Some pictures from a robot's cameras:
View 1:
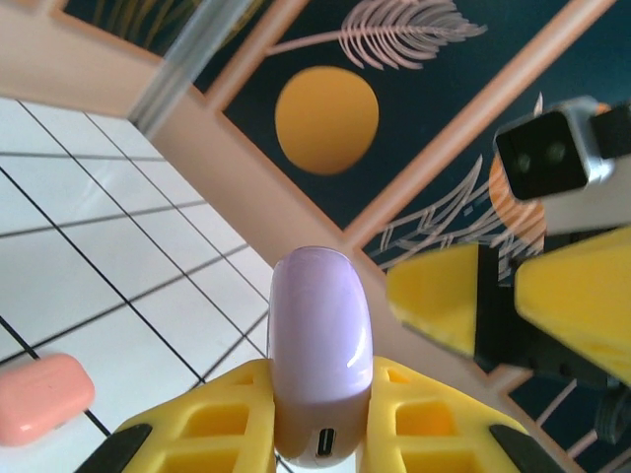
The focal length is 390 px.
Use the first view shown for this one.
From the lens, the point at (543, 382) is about 0.643 m away.
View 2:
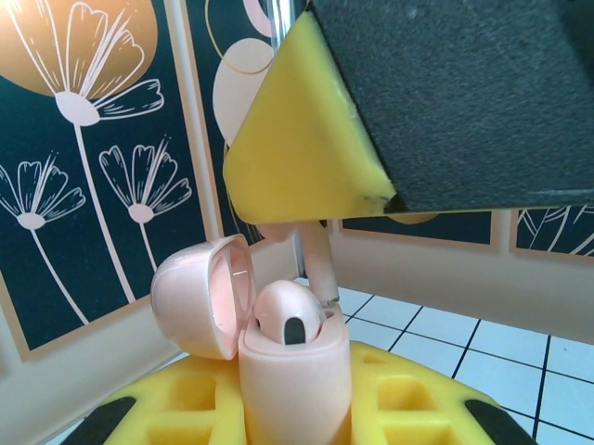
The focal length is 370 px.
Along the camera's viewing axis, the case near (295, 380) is 0.057 m out.
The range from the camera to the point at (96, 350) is 0.544 m.
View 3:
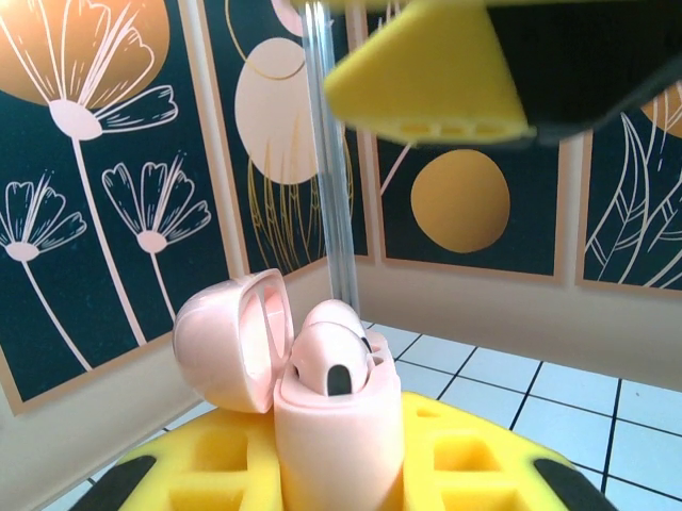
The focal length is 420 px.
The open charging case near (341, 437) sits 0.057 m from the camera.
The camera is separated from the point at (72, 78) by 0.479 m.
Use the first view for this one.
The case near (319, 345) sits 0.071 m from the camera.
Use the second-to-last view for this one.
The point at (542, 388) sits 0.470 m from the camera.
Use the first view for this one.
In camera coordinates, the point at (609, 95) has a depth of 0.559 m.
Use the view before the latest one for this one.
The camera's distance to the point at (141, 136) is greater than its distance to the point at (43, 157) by 0.102 m.
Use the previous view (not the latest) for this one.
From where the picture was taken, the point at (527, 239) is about 0.622 m away.
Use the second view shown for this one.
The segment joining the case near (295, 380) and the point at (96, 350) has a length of 0.594 m.
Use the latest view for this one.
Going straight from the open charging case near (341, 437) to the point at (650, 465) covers 0.539 m.
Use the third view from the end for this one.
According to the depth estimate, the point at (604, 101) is 0.562 m from the camera.
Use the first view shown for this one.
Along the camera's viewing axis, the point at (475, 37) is 0.587 m out.
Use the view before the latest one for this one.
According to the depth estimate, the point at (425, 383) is 0.067 m from the camera.
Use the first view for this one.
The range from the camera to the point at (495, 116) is 0.599 m.
